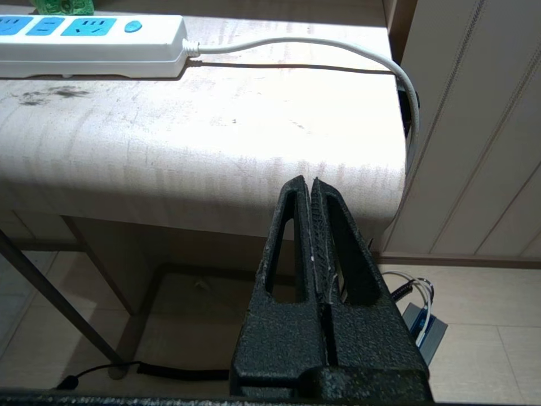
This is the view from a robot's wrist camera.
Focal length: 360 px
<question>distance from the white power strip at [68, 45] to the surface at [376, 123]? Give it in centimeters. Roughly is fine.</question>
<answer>25 centimeters</answer>
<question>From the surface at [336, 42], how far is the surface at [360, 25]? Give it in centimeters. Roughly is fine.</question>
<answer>7 centimeters</answer>
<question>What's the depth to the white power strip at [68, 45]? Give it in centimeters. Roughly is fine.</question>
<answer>29 centimeters</answer>
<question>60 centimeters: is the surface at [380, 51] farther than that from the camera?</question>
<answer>No</answer>
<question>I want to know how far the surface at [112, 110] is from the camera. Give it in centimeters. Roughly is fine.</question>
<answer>28 centimeters</answer>
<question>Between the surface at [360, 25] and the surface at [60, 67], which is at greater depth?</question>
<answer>The surface at [360, 25]</answer>
